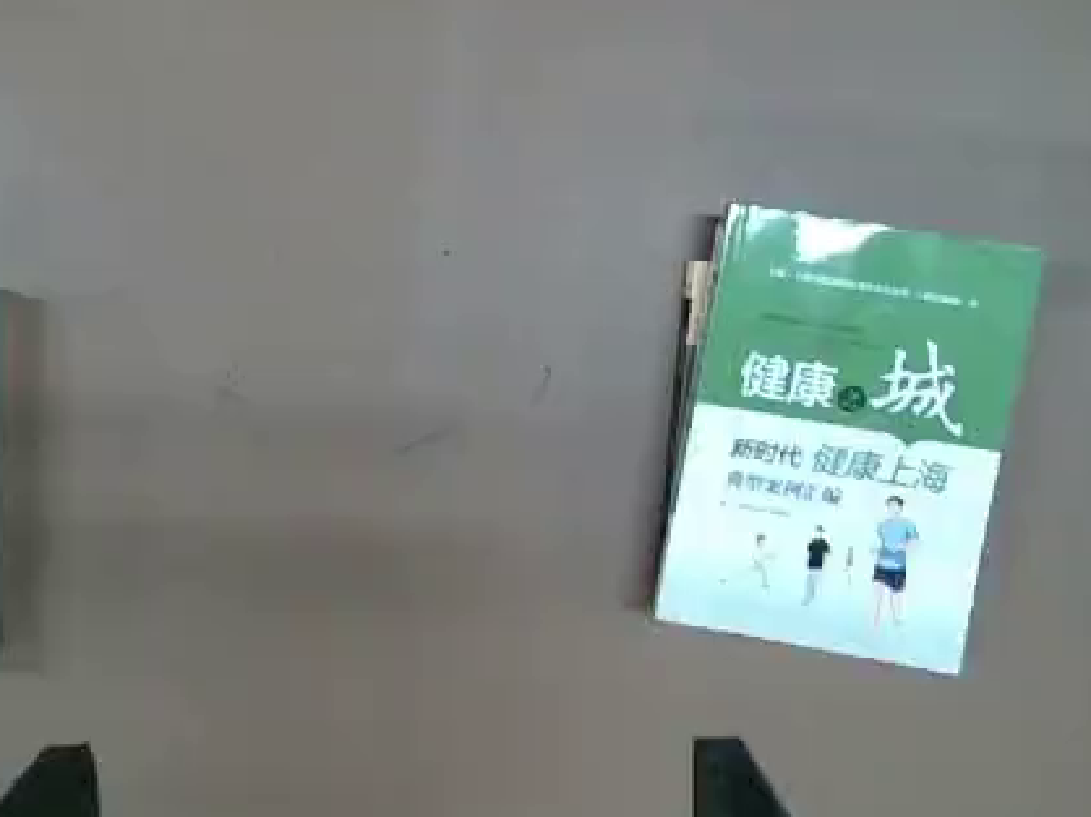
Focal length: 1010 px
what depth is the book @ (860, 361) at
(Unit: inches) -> 22.3 in.
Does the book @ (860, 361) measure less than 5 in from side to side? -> No.
